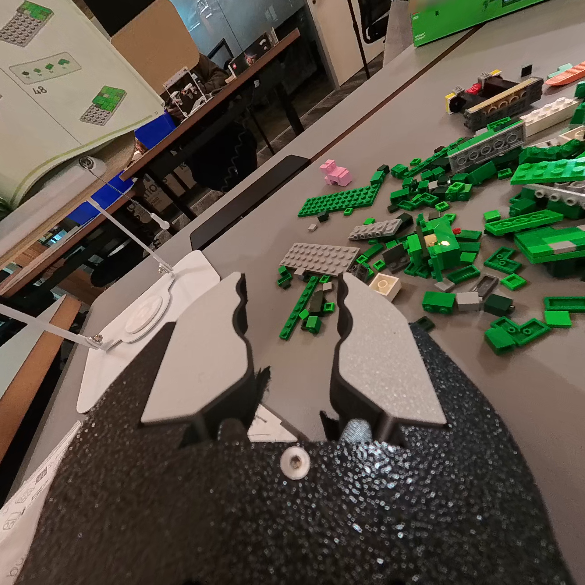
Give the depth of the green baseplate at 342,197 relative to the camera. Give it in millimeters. 284
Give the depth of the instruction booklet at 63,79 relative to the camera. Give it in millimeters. 235
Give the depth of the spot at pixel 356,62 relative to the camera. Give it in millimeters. 3400
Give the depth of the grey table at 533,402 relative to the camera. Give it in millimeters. 107
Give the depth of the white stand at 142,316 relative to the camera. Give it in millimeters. 337
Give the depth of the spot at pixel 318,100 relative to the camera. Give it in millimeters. 3591
